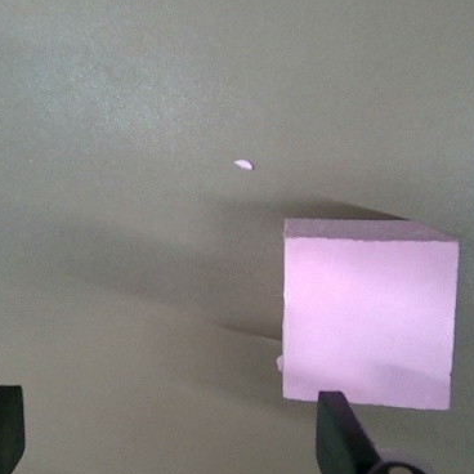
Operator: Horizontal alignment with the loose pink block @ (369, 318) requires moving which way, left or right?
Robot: right
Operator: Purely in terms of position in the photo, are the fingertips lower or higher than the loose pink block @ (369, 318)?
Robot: lower
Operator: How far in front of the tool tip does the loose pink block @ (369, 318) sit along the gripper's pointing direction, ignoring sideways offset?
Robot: 16 mm
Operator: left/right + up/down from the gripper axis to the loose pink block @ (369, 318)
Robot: right by 70 mm, up by 28 mm
